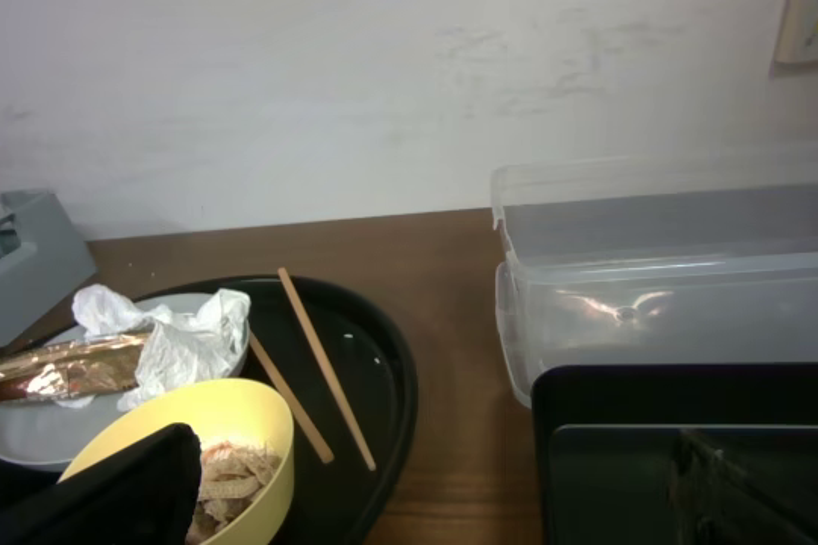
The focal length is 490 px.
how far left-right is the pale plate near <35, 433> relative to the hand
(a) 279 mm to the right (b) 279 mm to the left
b
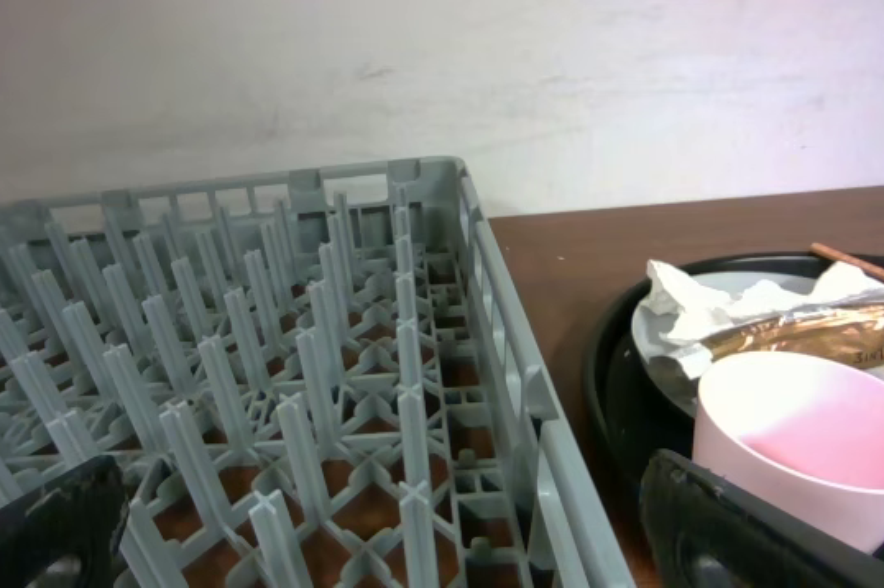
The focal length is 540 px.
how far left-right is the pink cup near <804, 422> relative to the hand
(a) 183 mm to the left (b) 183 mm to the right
b
